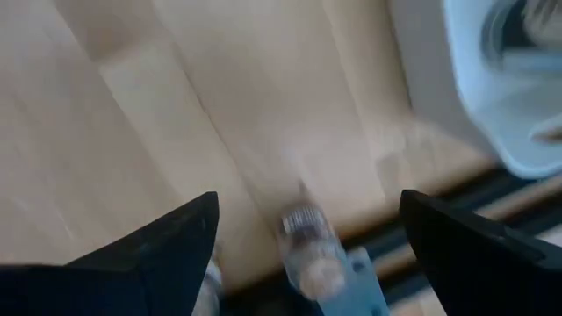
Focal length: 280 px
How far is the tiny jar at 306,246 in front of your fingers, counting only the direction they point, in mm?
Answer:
It's 47 millimeters.
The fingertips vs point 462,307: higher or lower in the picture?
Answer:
In the picture, the fingertips appear higher than point 462,307.
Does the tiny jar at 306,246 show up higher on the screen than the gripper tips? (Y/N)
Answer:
N.
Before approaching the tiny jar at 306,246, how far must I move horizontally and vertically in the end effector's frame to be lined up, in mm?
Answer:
It's 5 millimeters to the right and 55 millimeters down.
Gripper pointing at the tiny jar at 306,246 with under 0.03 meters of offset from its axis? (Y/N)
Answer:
N.
